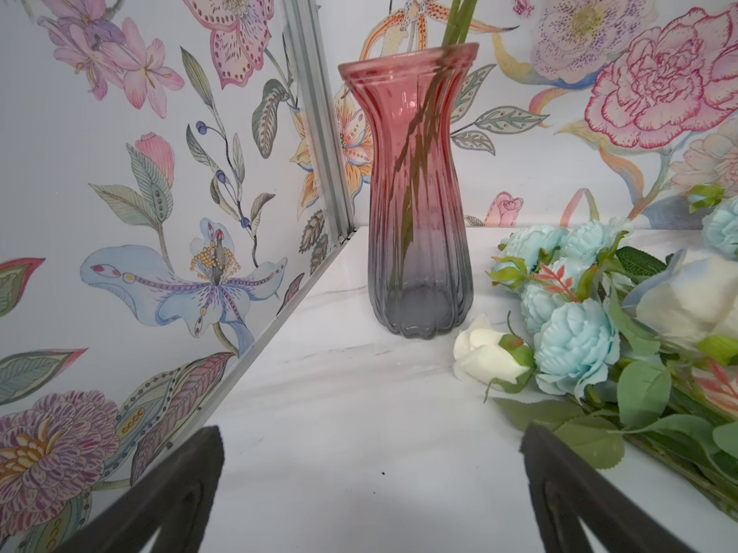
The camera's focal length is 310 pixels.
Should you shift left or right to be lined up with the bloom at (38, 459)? left
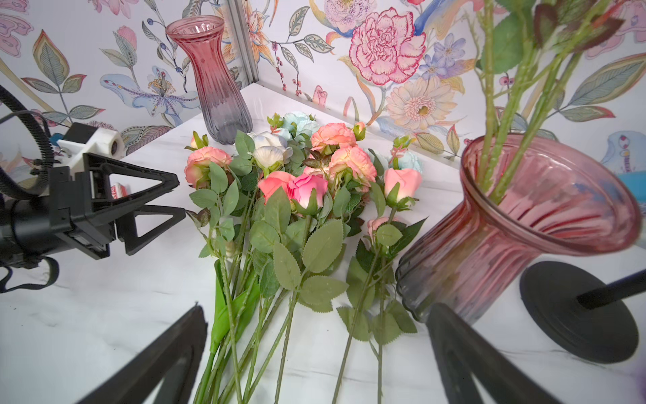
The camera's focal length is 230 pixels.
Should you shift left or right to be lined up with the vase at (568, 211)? right
